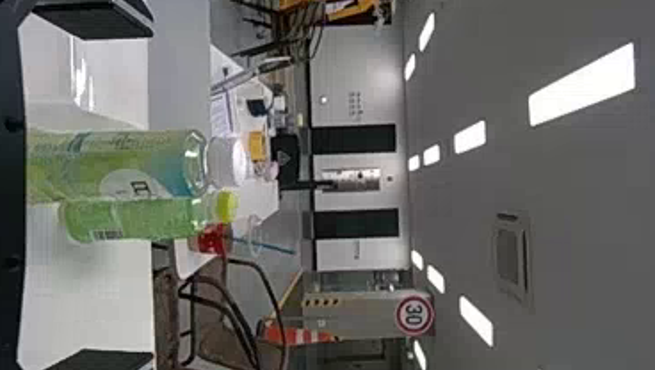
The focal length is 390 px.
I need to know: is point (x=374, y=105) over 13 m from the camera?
nope
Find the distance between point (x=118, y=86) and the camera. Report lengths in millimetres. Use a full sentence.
In this image, the depth of point (x=118, y=86) is roughly 469 mm.
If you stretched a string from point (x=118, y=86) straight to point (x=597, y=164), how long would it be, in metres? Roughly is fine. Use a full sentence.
Going straight from point (x=118, y=86) to point (x=597, y=164) covers 2.89 m.
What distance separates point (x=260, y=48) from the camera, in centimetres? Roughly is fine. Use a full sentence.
In camera coordinates, point (x=260, y=48) has a depth of 368 cm.
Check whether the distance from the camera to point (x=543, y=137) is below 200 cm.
nope
